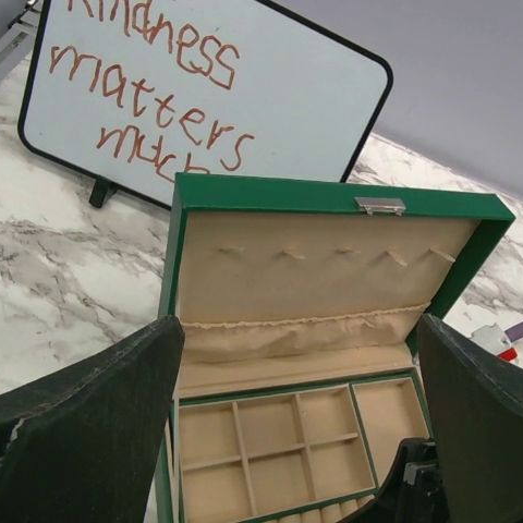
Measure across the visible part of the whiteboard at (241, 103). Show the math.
Actual size ≈ 32.7 cm
Opposite edges: (23, 103), (382, 103)
Size in the image = 382 - 23 = 359 px
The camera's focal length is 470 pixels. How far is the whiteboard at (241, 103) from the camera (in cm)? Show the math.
Depth = focal length · actual size / size in the image = 470 · 32.7 / 359 = 42.8 cm
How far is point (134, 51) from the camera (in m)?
0.410
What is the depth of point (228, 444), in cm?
35.1
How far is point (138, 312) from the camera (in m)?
0.422
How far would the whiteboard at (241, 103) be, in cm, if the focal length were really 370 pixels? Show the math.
Depth = focal length · actual size / size in the image = 370 · 32.7 / 359 = 33.7 cm
